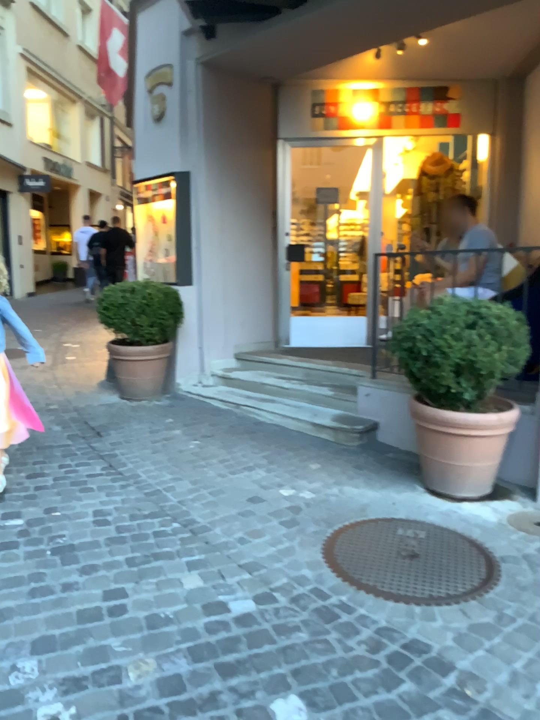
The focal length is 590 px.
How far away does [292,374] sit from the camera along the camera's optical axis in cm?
478

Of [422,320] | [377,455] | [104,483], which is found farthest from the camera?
[377,455]

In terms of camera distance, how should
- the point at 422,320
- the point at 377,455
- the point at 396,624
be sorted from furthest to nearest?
1. the point at 377,455
2. the point at 422,320
3. the point at 396,624

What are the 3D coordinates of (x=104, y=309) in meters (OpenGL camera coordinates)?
(-1.33, 0.35, -4.80)

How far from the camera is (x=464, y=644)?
76.3 inches

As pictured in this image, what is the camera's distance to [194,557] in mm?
2445

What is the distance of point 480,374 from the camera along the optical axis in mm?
2918

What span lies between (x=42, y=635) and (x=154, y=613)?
36 centimetres

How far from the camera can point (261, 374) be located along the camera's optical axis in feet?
16.3

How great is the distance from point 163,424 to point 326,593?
234cm

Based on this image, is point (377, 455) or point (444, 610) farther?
point (377, 455)

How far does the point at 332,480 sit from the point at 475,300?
1.24 m

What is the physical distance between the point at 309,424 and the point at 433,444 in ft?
4.26

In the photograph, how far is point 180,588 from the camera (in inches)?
87.1

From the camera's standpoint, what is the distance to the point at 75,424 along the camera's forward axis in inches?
166

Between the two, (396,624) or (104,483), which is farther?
(104,483)

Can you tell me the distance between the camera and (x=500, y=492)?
10.5 feet

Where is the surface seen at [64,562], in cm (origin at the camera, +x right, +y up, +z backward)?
(-81, -84, -237)

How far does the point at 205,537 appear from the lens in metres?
2.62

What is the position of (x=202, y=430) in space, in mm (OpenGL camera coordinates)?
(-469, -553, -4195)

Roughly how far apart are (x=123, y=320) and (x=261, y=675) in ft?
11.3

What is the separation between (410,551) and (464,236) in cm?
295

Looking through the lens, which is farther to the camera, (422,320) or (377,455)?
(377,455)
